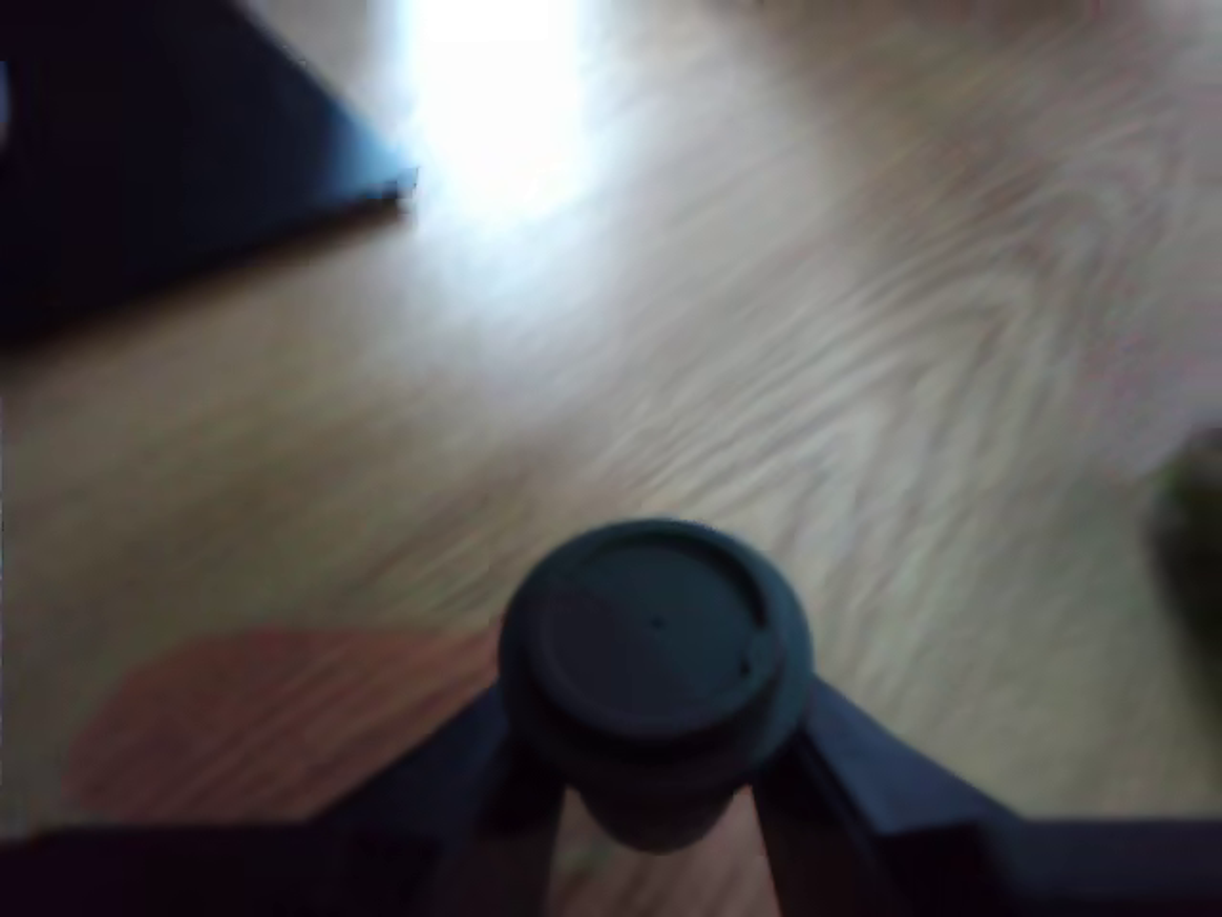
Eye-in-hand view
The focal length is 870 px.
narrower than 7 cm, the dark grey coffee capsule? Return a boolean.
true
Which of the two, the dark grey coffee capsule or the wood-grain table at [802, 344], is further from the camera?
the wood-grain table
